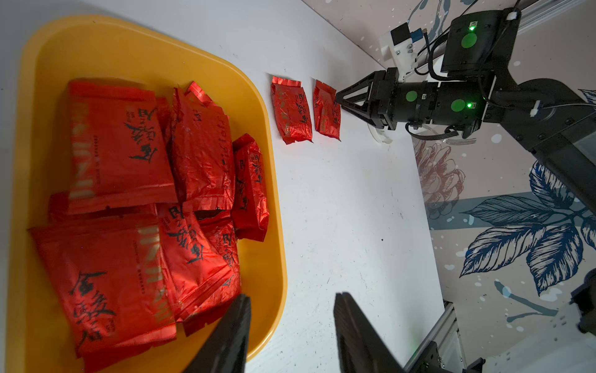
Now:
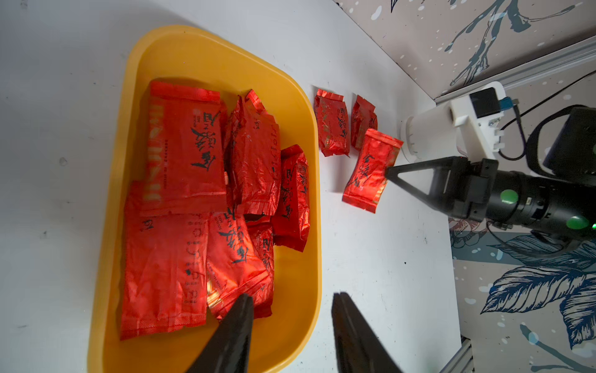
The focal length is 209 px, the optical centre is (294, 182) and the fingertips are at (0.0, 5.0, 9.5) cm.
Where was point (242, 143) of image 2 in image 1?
[181, 137]
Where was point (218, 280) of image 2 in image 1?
[175, 283]
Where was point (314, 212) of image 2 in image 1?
[272, 200]
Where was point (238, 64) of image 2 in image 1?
[170, 55]
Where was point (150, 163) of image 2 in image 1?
[76, 159]
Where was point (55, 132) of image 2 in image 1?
out of view
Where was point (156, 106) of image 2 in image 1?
[79, 104]
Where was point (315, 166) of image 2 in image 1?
[269, 153]
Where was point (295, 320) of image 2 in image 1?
[263, 310]
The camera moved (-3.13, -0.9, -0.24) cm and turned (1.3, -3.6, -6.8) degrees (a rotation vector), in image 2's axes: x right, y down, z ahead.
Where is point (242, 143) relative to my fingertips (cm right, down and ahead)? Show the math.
In image 1: (181, 137)
Lens distortion: small
Without the rotation = (181, 137) rotated by (-1.3, 3.6, 6.8) degrees = (203, 131)
Shift in x = 203 - 242 = -39 px
Pixels from centre = 203 - 294 = -91 px
Depth = (focal length · move right - pixels from centre · move ahead) / shift = (209 · (-3.13) - (-91) · (-0.24)) / (-39) = (-654.17 - 21.84) / (-39) = -676.01 / (-39) = 17.3 cm
Right of the camera ≈ -4.3 cm
Down from the camera ≈ -3.0 cm
From the fingertips = (right, down, depth) - fingertips = (-4.3, -3.0, 17.3) - (0.0, 5.0, 9.5) = (-4.3, -8.0, 7.8) cm
Between the fingers? no
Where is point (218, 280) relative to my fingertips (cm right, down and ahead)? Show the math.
In image 1: (175, 283)
Lens distortion: small
Without the rotation = (175, 283) rotated by (-1.3, 3.6, 6.8) degrees = (180, 272)
Shift in x = 180 - 218 = -38 px
Pixels from centre = 180 - 294 = -114 px
Depth = (focal length · move right - pixels from centre · move ahead) / shift = (209 · (-3.13) - (-114) · (-0.24)) / (-38) = (-654.17 - 27.36) / (-38) = -681.53 / (-38) = 17.9 cm
Right of the camera ≈ -6.5 cm
Down from the camera ≈ 7.9 cm
From the fingertips = (right, down, depth) - fingertips = (-6.5, 7.9, 17.9) - (0.0, 5.0, 9.5) = (-6.5, 2.9, 8.4) cm
Between the fingers? no
